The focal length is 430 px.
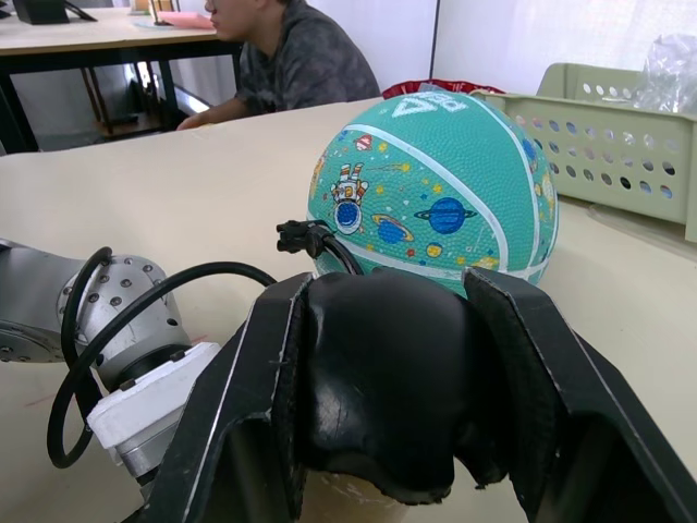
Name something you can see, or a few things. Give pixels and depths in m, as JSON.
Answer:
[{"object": "black handle", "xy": [381, 376], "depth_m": 0.067}]

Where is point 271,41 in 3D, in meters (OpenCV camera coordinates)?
(-0.216, -0.612, 1.186)

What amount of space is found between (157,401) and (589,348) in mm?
148

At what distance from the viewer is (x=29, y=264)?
24.0 centimetres

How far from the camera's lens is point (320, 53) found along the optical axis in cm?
104.4

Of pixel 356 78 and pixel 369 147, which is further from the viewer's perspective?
pixel 356 78

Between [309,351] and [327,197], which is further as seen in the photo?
[327,197]

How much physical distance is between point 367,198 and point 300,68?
928mm

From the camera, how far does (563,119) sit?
0.460m

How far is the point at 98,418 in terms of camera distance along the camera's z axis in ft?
0.489

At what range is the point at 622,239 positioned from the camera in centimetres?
43.8

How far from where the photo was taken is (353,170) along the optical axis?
256 mm

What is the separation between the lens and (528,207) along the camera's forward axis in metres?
0.244

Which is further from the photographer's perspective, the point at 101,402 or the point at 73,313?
the point at 73,313

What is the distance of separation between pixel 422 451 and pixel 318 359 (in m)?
0.021

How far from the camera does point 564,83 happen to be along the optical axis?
671 mm

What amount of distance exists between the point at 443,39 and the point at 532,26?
23.9 cm

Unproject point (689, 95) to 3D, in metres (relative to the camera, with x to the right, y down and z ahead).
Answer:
(0.373, -0.177, 0.452)
